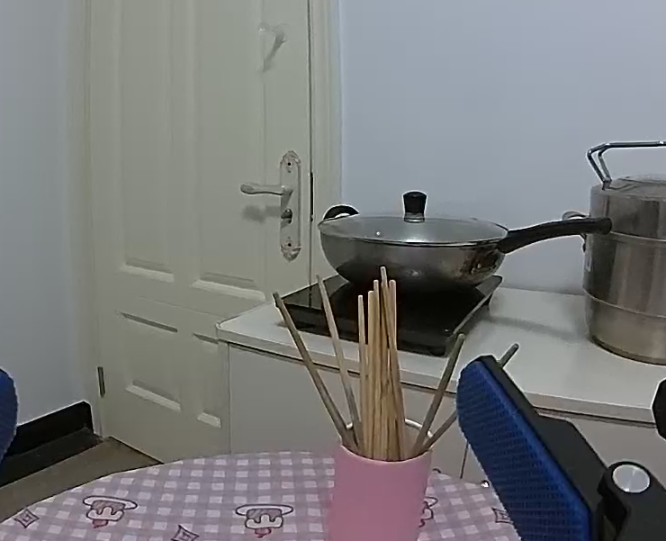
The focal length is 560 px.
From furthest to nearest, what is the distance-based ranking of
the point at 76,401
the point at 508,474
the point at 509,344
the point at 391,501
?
the point at 76,401
the point at 509,344
the point at 391,501
the point at 508,474

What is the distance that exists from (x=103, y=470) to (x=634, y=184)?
170.8cm

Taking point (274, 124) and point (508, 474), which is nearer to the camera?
point (508, 474)

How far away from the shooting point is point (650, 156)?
0.922 m

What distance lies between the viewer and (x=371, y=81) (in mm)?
1165

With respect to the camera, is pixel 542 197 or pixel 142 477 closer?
pixel 142 477

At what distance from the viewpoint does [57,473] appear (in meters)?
1.600

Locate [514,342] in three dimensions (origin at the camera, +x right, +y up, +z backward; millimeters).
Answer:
(271, -110, -797)

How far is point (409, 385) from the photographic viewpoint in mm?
703

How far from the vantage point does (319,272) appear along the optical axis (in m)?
1.319

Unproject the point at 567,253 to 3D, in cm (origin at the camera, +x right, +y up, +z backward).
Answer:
(47.3, 2.4, -105.1)

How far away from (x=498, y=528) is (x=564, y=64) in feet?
2.785

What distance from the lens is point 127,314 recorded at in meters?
1.696

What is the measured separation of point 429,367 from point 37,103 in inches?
59.46

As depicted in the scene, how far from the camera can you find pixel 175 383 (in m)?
1.640

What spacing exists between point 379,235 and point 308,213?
0.431 meters

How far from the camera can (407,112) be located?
113.8 centimetres

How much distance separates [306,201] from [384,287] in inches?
31.18

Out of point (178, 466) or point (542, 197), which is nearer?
point (178, 466)

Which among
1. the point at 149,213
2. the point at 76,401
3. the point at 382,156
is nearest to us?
the point at 382,156

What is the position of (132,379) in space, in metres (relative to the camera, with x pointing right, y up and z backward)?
(-0.648, -0.372, -1.737)

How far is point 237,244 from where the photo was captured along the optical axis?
1.428 metres

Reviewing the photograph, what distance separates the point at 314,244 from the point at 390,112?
35.5 cm
